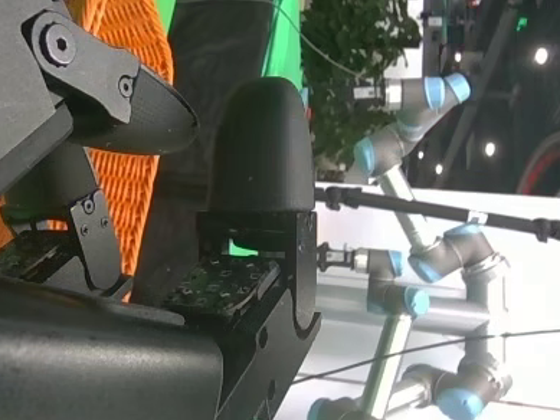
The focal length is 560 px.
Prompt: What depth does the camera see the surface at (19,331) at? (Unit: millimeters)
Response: around 71 mm

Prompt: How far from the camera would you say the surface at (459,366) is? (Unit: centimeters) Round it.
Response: around 174 cm

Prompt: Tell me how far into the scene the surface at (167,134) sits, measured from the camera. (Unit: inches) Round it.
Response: around 6 in

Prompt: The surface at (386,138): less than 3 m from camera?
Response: yes

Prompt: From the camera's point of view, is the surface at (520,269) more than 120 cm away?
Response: yes

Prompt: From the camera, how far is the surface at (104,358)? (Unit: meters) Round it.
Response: around 0.08 m

